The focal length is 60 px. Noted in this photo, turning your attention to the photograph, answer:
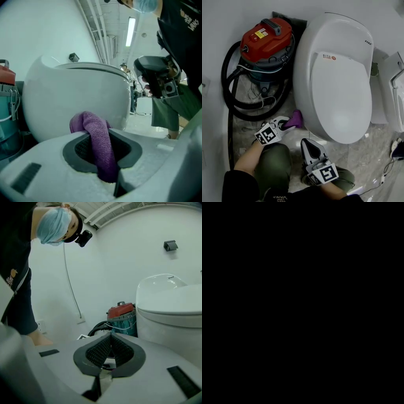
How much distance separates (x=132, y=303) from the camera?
78.8 centimetres

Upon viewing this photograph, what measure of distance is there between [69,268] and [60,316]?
1.611ft

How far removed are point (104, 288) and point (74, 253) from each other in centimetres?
65.6

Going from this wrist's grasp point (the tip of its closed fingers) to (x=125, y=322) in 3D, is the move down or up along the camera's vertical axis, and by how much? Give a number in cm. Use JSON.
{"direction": "down", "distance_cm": 12.0}

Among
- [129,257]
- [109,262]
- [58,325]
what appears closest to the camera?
[58,325]

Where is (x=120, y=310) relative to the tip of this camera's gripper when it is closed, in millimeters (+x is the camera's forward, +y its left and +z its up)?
(417, -163, -15)

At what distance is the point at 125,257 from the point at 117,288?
532 millimetres

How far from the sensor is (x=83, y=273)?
691 mm

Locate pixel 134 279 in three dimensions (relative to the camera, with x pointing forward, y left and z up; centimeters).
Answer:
(72.5, -46.2, 33.7)

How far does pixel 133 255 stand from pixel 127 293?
0.593 meters

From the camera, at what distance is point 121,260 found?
791 mm

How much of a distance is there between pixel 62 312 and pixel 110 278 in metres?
0.853

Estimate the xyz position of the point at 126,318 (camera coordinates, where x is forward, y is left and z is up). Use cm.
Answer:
(45.6, -21.2, -13.2)

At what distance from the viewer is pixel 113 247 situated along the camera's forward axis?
0.845 m

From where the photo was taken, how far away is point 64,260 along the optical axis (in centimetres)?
53.2

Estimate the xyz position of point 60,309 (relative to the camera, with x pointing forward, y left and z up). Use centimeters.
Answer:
(47.9, 35.0, -5.5)

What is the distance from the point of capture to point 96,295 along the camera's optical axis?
788 millimetres

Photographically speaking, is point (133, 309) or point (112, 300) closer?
point (133, 309)

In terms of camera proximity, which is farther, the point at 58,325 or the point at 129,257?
the point at 129,257

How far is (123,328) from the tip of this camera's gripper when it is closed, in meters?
0.441

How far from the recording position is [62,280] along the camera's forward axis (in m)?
0.510

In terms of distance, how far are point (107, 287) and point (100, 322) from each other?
0.572m

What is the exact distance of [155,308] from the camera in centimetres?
7.8

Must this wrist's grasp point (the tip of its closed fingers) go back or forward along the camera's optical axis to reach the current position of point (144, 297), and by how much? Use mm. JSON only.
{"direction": "forward", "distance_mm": 242}

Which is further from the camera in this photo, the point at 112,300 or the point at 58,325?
the point at 112,300

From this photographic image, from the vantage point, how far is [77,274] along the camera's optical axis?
0.630 m

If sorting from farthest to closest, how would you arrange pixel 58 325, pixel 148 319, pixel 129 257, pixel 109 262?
pixel 109 262 > pixel 129 257 > pixel 58 325 > pixel 148 319
